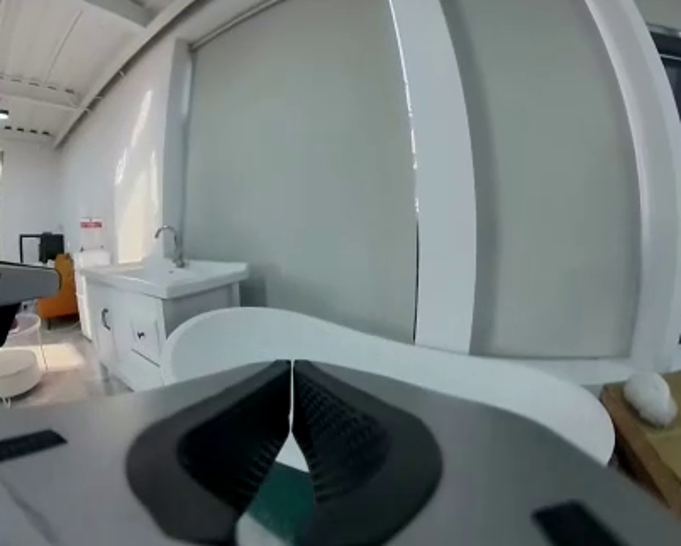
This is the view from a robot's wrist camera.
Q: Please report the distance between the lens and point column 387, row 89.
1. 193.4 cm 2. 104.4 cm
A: 2.
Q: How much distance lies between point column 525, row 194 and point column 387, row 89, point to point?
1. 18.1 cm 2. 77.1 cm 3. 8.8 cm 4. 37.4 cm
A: 2.
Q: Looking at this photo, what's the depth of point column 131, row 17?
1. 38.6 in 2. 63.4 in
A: 1.
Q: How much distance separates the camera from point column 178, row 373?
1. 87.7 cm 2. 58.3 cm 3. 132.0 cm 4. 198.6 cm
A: 2.
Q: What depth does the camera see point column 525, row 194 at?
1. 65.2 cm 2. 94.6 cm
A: 2.
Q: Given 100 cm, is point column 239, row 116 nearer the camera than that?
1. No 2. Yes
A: 1.
